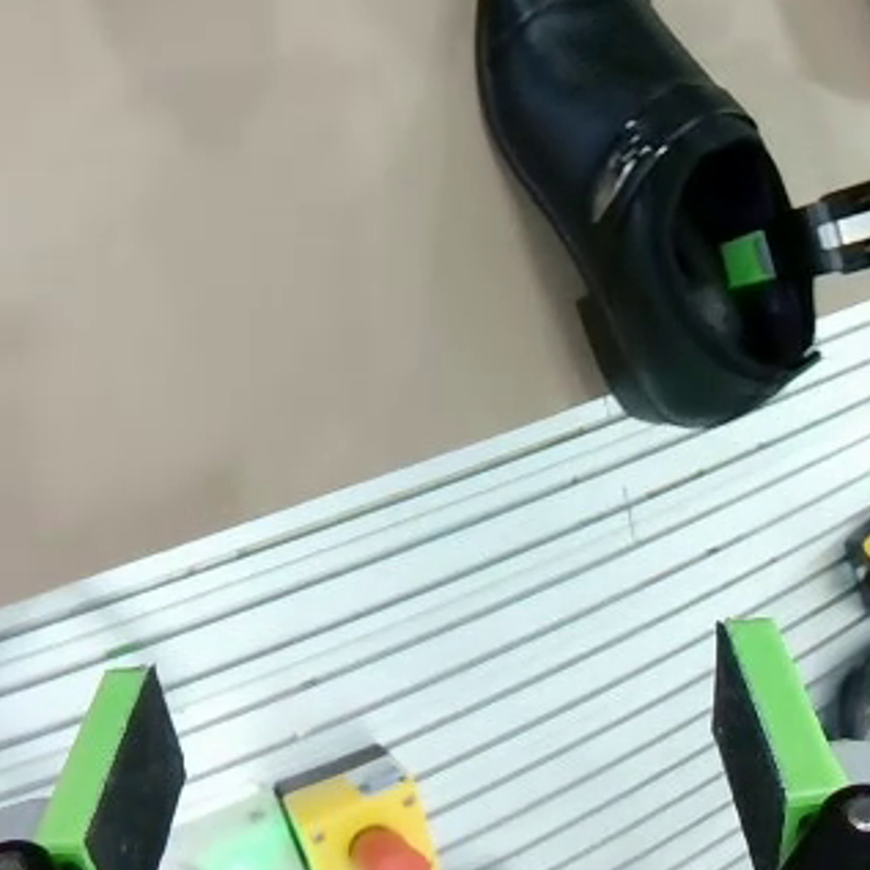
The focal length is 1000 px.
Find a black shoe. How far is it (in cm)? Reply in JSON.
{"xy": [640, 160], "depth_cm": 41.1}
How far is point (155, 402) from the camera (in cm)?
40.5
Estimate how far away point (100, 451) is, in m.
0.396
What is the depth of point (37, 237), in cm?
38.0
